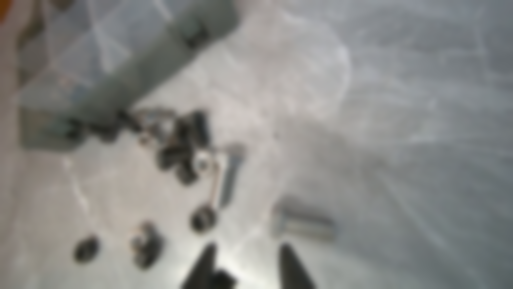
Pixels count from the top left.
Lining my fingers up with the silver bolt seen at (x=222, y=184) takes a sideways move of 22 millimetres to the left.
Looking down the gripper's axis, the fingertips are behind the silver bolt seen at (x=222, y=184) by 81 millimetres.
